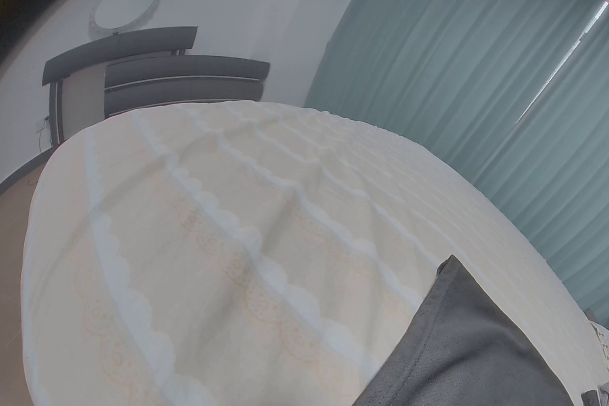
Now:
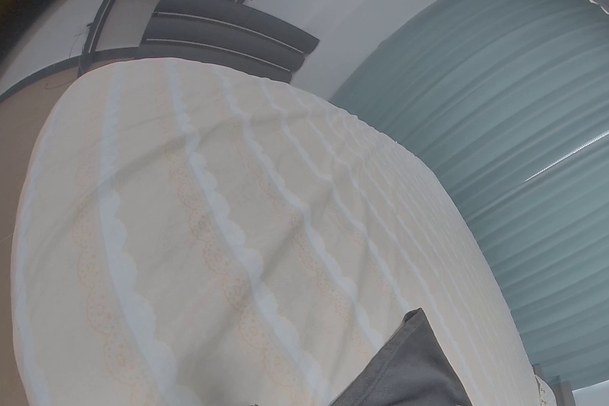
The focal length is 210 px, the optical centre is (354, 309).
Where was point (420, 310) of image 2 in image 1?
[452, 257]
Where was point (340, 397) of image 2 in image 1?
[385, 365]
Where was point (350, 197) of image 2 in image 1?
[342, 172]
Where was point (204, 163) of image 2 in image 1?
[187, 172]
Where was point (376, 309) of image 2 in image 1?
[402, 266]
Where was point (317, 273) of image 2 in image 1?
[326, 239]
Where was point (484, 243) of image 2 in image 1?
[497, 200]
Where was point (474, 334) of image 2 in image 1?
[517, 283]
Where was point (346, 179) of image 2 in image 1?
[334, 159]
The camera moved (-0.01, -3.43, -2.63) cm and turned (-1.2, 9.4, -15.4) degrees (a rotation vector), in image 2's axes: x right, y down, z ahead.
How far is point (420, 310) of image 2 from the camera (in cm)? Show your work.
Match in image 1: (452, 257)
Lens distortion: too large to triangulate
Depth: about 25.2 cm
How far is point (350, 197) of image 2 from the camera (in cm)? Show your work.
Match in image 1: (342, 172)
Lens distortion: too large to triangulate
Depth: about 26.9 cm
